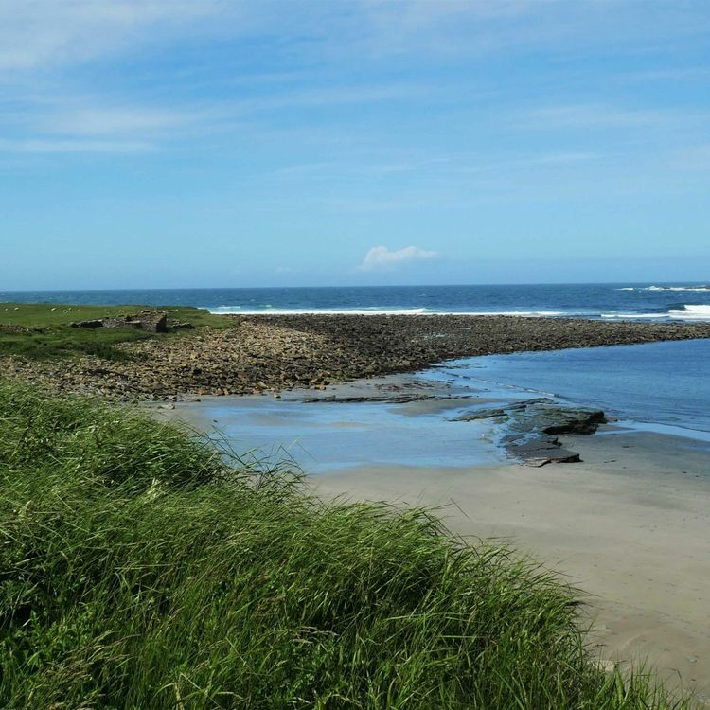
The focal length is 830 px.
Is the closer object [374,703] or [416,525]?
[374,703]

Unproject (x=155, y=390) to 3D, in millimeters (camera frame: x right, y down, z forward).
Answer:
(-4825, 859, 20062)

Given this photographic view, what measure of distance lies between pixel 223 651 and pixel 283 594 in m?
0.50

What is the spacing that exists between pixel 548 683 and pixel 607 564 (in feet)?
13.7

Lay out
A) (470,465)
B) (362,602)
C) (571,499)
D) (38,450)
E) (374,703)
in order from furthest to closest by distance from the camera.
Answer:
(470,465), (571,499), (38,450), (362,602), (374,703)

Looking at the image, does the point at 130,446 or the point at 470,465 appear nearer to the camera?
the point at 130,446

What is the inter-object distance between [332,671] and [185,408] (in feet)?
46.5

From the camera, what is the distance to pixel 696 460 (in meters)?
14.0

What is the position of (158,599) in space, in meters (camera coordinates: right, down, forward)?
(-1.15, 1.43, 4.86)

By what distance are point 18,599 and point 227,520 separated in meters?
1.56

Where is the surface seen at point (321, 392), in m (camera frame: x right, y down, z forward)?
(-0.91, 1.01, 22.45)

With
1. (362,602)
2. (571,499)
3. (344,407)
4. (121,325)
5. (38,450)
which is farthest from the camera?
(121,325)

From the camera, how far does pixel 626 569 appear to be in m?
8.03

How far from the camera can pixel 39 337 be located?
24906mm

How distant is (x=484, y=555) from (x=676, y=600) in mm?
2763

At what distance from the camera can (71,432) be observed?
834 cm

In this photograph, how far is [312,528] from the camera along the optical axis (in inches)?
218

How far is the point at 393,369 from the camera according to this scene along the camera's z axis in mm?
28281

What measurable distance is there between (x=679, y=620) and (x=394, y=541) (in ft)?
9.74

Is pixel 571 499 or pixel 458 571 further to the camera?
pixel 571 499

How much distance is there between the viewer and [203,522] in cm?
565

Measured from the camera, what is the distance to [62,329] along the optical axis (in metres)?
27.4

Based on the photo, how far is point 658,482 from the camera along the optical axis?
1224 cm
